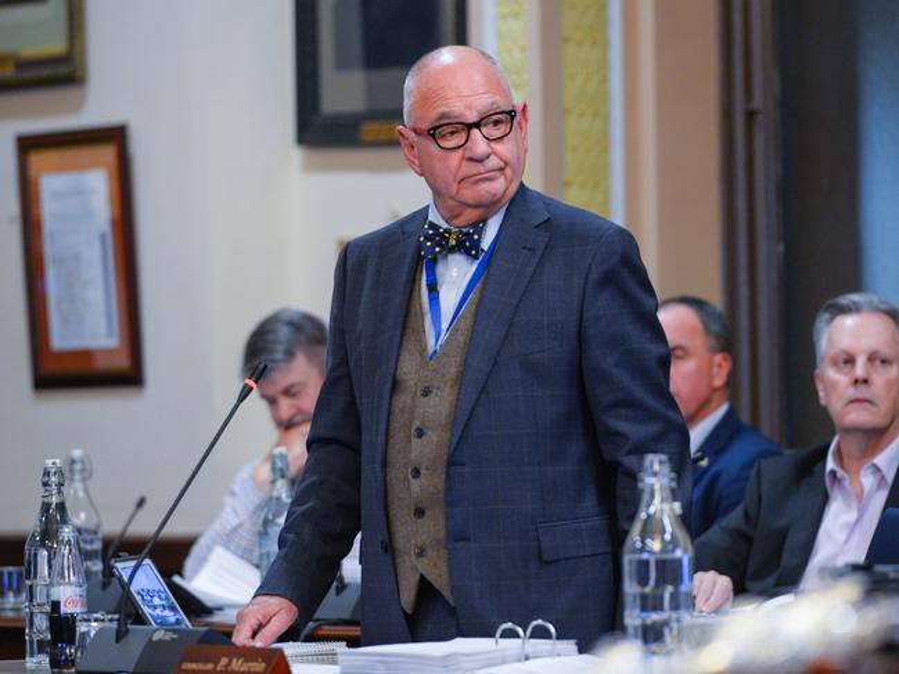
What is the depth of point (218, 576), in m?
8.91
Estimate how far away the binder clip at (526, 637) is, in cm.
454.2
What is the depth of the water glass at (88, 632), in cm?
559.3
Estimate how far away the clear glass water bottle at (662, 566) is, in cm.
428.4
